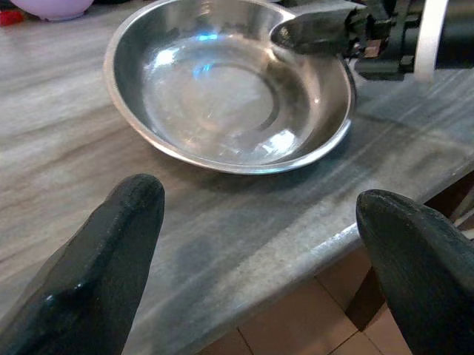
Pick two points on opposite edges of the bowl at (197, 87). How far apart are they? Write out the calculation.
Physical span: about 15.5 cm
Opposite edges: (108, 87), (353, 87)
Apparent span = 353 - 108 = 245 px
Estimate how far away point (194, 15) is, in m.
0.235
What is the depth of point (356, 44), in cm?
19.9
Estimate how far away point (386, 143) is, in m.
0.201
